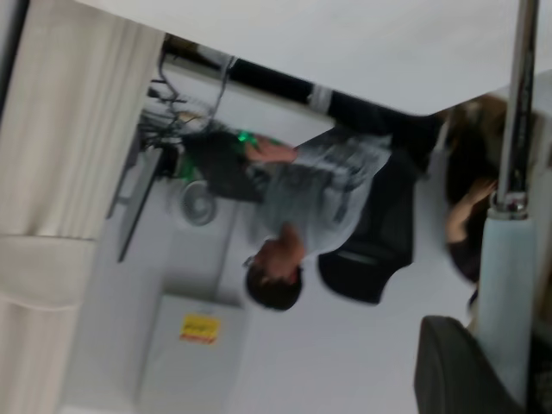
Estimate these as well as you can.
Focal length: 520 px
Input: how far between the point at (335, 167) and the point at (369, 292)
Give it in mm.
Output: Somewhere around 740 mm.
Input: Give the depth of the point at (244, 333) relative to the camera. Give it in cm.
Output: I'd estimate 339.7 cm.
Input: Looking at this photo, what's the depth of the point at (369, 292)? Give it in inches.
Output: Looks like 89.9 in.
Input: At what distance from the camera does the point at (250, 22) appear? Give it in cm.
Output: Approximately 62.1 cm.
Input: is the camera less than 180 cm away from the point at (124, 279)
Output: nope
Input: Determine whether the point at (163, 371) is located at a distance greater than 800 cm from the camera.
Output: nope
